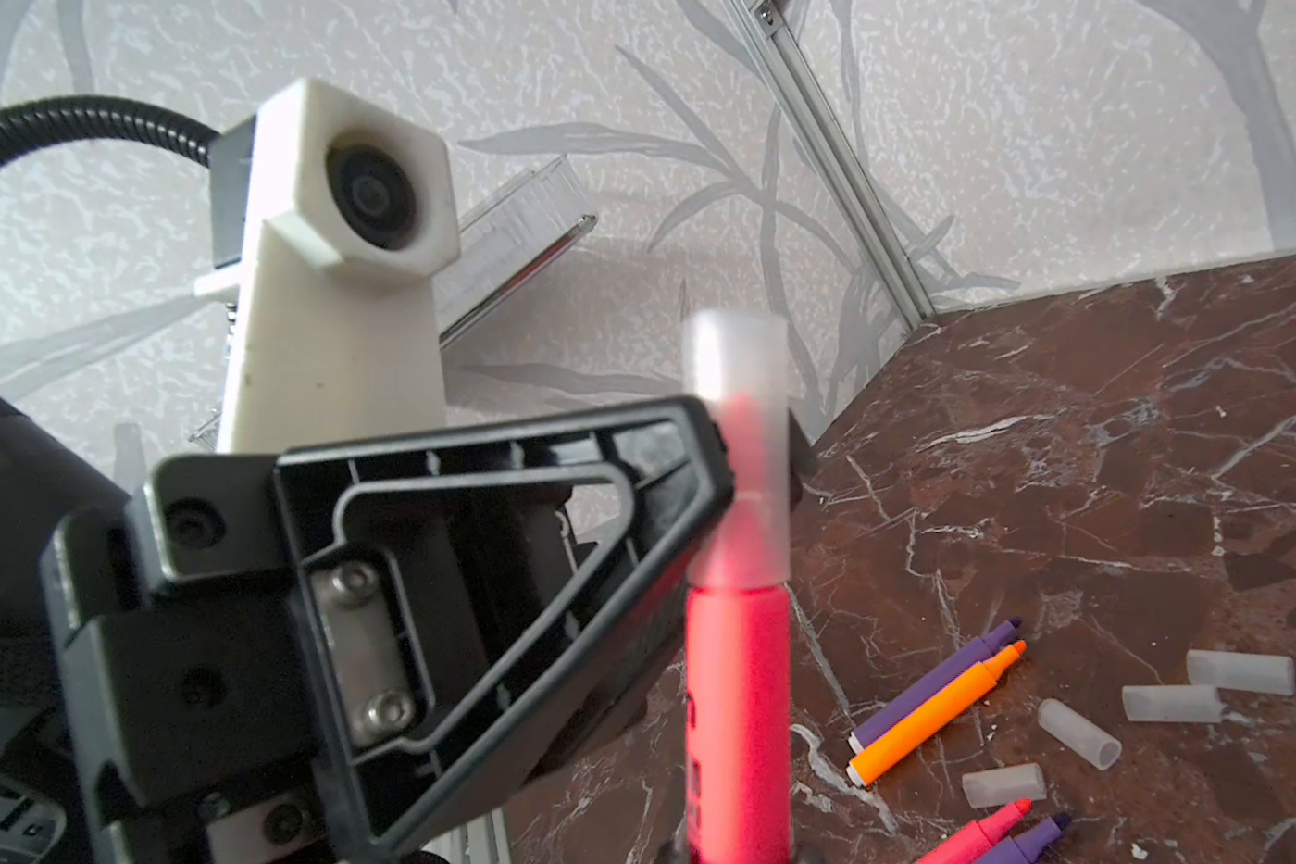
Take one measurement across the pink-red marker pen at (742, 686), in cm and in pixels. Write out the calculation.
True size ≈ 1.3 cm
Opposite edges: (686, 686), (787, 686)
Size in the image = 787 - 686 = 101 px
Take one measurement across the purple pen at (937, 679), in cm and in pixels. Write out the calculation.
True size ≈ 12.3 cm
Opposite edges: (849, 745), (1019, 620)
Size in the image = √((1019 - 849)² + (745 - 620)²) = 211 px
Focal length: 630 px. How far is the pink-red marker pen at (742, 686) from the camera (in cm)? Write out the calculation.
Distance = focal length × true size / size in the image = 630 × 1.3 / 101 = 8.1 cm
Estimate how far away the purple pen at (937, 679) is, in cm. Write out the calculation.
Distance = focal length × true size / size in the image = 630 × 12.3 / 211 = 36.7 cm
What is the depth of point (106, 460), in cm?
52.4
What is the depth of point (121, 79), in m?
0.49
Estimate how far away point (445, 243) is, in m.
0.14
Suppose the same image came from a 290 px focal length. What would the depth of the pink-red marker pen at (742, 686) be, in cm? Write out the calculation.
Distance = focal length × true size / size in the image = 290 × 1.3 / 101 = 3.7 cm
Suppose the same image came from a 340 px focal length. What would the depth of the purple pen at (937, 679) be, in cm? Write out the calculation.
Distance = focal length × true size / size in the image = 340 × 12.3 / 211 = 19.8 cm
